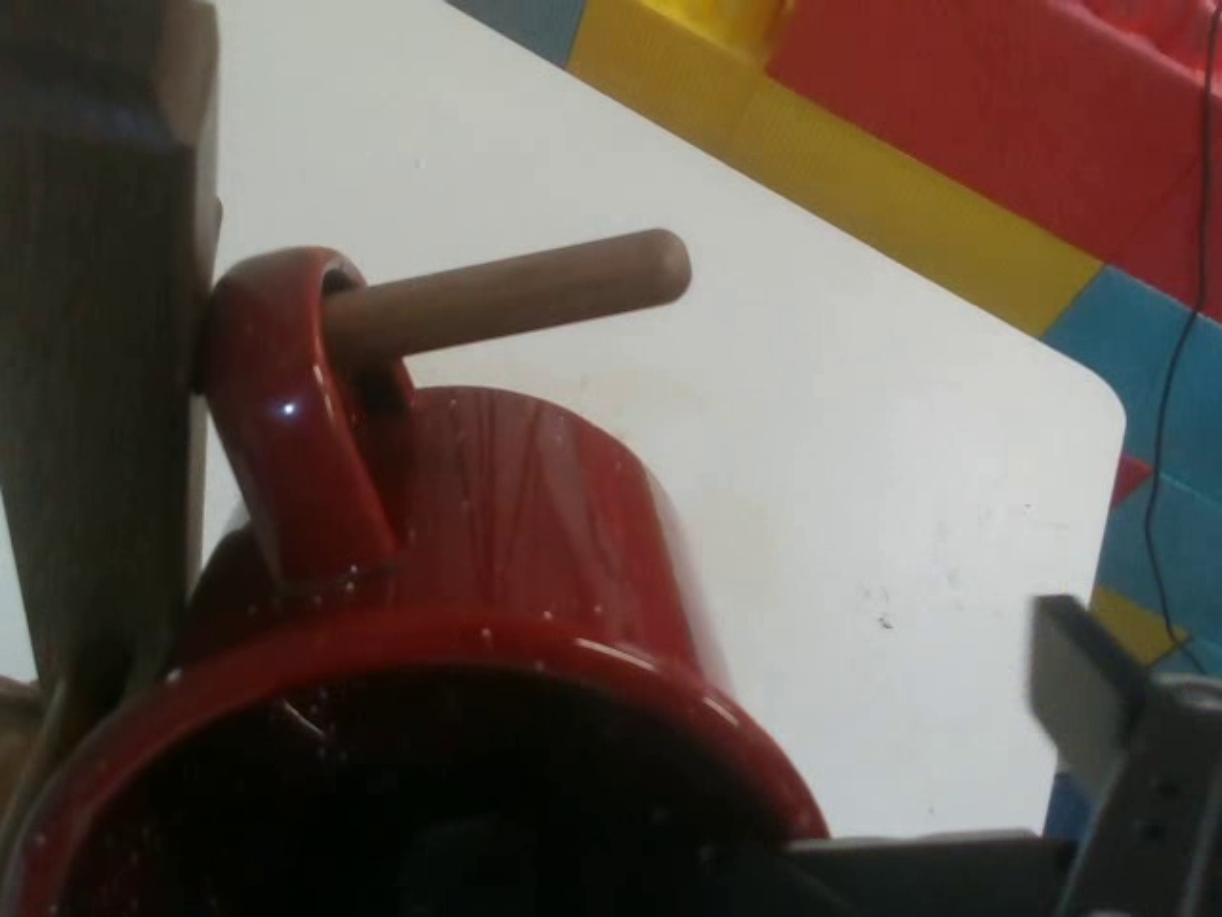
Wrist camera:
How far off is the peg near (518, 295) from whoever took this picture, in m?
About 0.135m.
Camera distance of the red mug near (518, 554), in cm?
About 13.9cm.
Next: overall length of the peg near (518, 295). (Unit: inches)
About 1.7in.
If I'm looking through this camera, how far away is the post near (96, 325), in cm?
About 12.3cm.
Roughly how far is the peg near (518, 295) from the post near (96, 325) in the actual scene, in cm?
About 4.5cm.
